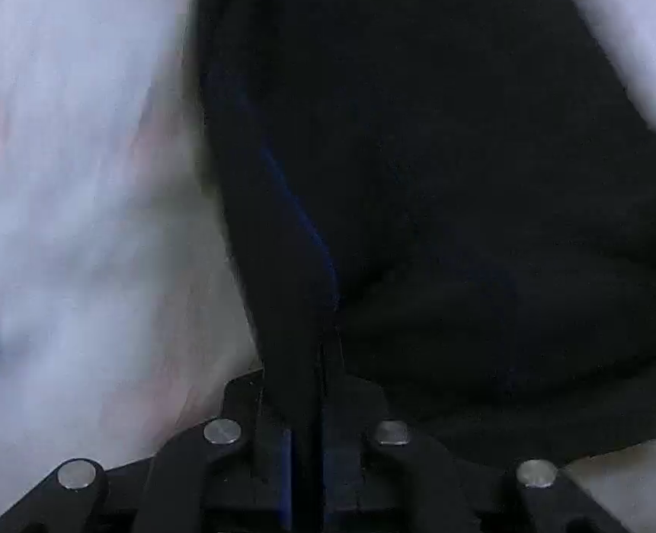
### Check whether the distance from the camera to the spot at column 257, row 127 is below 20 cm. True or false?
True

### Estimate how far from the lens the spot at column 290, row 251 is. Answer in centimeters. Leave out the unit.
12.8

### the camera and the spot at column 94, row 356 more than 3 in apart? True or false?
True

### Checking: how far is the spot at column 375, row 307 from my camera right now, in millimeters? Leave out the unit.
141

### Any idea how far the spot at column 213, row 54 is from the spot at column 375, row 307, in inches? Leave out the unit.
3.7

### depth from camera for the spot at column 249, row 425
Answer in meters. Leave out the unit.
0.088

